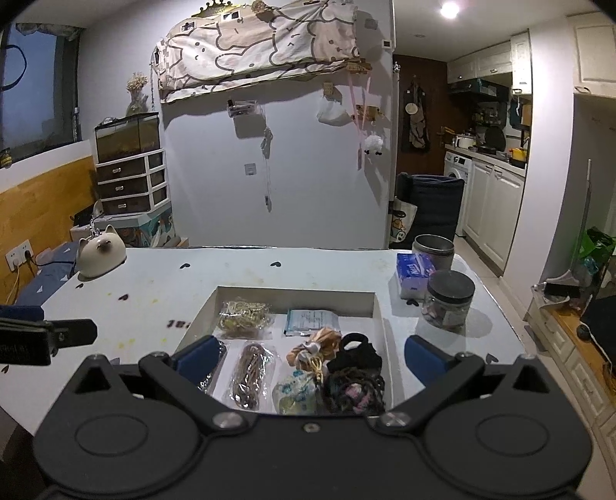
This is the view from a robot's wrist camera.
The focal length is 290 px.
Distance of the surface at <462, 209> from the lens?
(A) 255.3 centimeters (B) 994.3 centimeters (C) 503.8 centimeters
A
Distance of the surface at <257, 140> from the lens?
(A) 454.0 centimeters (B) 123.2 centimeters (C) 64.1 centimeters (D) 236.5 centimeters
B
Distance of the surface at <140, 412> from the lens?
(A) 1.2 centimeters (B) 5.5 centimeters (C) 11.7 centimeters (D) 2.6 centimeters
B
